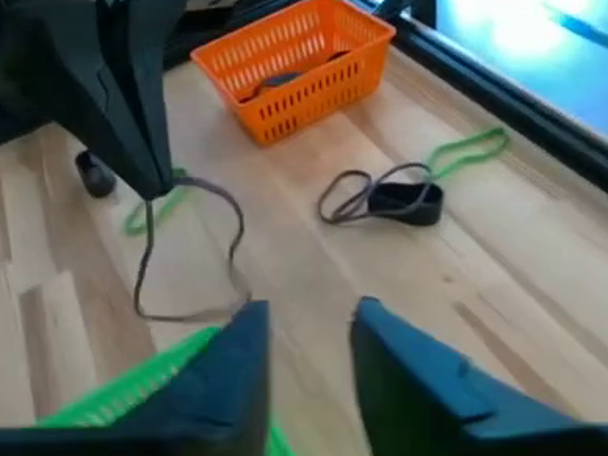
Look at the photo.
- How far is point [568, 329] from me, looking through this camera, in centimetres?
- 30.3 centimetres
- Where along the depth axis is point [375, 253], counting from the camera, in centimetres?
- 35.8 centimetres
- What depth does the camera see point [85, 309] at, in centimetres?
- 36.3 centimetres
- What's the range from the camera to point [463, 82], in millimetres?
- 451 millimetres
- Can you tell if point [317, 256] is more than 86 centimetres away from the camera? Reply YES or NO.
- NO
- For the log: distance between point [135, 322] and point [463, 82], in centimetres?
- 33.5 centimetres
